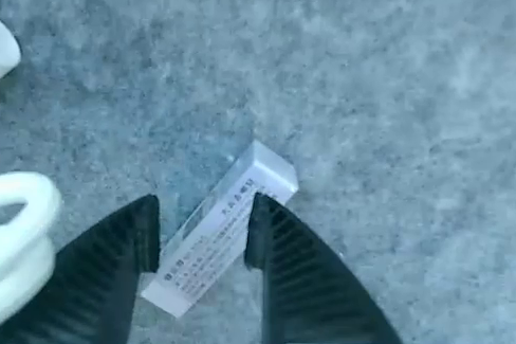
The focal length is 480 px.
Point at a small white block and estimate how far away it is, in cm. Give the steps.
Position in the image: (217, 235)
Edge pixels: (153, 304), (282, 157)
Span in pixels = sqrt((282 - 153)^2 + (304 - 157)^2) = 196 px
Actual span: about 6.1 cm
Depth = focal length * actual span / span in pixels = 480 * 6.1 / 196 = 14.9 cm
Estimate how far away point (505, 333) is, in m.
0.161
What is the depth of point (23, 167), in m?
0.157
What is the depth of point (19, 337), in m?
0.079
